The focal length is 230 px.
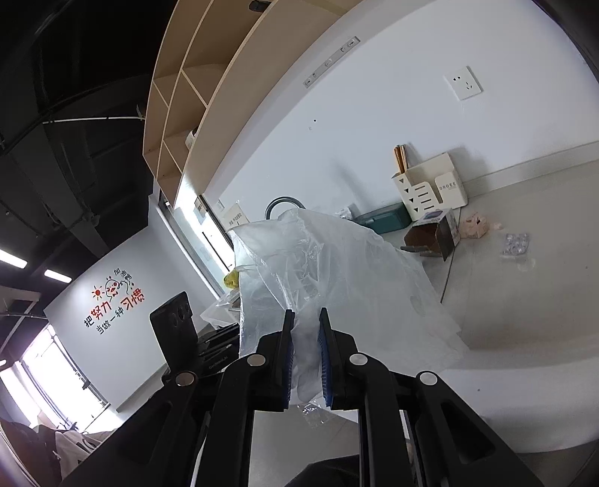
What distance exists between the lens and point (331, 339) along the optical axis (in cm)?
9.3

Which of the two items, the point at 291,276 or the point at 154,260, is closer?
the point at 291,276

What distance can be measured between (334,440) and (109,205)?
165.27 inches

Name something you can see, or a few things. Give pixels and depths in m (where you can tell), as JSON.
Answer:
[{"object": "blister pack", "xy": [517, 244]}, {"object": "pinkish paper wad", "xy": [476, 224], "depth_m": 0.378}]

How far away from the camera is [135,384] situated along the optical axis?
3.182 meters

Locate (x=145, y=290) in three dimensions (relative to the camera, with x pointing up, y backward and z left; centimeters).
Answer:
(-60.5, -357.9, 293.7)

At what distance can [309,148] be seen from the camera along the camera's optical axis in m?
0.892

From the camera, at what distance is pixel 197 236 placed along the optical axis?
2.715 meters

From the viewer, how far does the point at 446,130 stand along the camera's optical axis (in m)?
0.524

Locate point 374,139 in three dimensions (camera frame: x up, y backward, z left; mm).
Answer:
(413, -701, -252)

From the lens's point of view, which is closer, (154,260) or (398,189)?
(398,189)

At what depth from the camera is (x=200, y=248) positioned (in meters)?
2.863

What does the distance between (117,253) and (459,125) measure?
16.147ft

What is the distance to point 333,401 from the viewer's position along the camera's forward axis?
65 millimetres

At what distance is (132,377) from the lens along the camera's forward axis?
3182 mm

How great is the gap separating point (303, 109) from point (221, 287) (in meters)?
2.971

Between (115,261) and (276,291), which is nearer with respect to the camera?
(276,291)

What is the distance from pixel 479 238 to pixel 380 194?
478 millimetres
